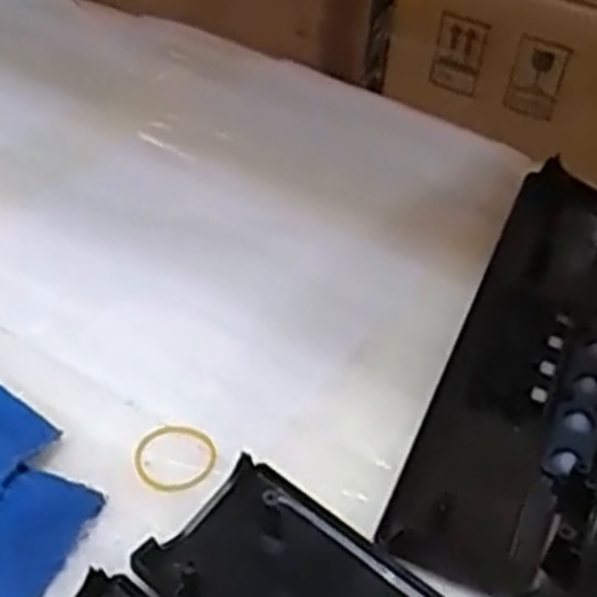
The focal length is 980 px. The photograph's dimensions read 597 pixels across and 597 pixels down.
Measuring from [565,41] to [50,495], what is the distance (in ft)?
2.56

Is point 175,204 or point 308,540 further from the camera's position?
point 175,204

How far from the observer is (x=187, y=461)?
0.37m

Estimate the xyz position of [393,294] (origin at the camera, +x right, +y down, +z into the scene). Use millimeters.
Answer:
(42, -2, 438)

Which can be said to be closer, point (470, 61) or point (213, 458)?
point (213, 458)

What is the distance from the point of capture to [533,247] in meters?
0.47

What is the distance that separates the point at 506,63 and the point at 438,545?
0.75 m

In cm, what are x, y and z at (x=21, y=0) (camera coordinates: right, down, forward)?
(-17.6, -19.0, 61.0)

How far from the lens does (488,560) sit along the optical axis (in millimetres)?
343

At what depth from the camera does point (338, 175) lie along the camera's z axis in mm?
504

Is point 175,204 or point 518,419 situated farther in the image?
point 175,204

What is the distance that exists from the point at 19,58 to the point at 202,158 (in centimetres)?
14.0

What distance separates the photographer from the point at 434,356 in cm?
41.2

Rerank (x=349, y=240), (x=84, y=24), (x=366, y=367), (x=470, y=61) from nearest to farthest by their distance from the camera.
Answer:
(x=366, y=367)
(x=349, y=240)
(x=84, y=24)
(x=470, y=61)

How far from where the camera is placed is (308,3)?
4.180ft

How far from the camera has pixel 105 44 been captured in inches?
23.39

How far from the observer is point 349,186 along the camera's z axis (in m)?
0.50

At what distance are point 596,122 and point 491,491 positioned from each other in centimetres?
71.2

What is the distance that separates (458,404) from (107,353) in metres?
0.14

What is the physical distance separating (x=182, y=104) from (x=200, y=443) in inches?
9.63

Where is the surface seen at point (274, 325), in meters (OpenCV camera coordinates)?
(-0.011, 0.012, 0.424)

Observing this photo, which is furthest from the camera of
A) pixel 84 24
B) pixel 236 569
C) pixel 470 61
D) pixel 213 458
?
pixel 470 61

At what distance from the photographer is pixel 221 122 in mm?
545
